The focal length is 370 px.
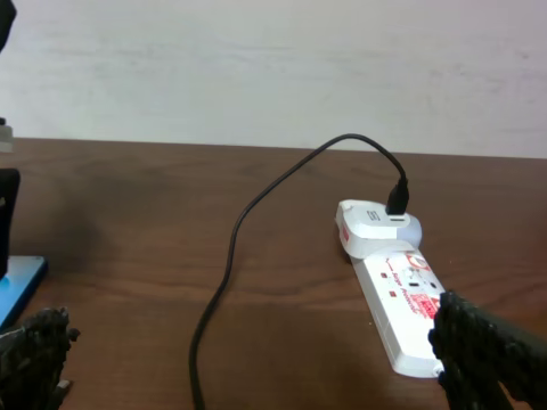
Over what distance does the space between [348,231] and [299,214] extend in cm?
10.6

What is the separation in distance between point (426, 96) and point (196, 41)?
36.0cm

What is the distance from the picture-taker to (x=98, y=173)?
1.635ft

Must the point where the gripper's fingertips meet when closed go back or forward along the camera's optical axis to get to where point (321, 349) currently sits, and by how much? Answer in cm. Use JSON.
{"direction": "forward", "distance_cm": 19.7}

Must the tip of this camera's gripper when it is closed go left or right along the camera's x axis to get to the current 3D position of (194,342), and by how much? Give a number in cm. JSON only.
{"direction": "left", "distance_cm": 5.2}

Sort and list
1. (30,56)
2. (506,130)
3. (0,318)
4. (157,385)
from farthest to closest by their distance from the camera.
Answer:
1. (506,130)
2. (30,56)
3. (0,318)
4. (157,385)

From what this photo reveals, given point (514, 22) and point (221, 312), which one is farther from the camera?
point (514, 22)

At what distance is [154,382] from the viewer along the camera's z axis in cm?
25.2

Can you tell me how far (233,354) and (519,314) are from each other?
0.254 m

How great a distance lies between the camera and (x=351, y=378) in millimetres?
272

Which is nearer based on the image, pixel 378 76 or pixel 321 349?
pixel 321 349

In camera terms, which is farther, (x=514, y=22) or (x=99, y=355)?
(x=514, y=22)

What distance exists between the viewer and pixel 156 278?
0.338m

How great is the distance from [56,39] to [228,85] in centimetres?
26.1

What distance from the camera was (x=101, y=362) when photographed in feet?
0.848

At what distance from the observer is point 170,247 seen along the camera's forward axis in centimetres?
37.7

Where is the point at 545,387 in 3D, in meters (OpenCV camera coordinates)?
(0.045, 0.031, 0.066)

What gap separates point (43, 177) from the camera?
47.6cm

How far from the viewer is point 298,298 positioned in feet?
1.095

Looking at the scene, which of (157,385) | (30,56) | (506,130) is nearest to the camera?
(157,385)

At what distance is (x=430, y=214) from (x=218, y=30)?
0.380 metres

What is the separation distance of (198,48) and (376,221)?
367 mm

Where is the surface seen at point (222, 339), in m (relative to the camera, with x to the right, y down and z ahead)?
(-0.040, 0.106, 0.288)

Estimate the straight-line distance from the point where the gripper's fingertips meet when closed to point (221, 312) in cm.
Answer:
22.7

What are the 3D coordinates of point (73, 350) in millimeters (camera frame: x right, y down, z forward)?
(-151, 110, 265)

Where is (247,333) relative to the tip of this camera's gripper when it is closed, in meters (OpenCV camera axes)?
(-0.012, 0.068, 0.202)

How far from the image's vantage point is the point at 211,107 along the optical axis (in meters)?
0.578
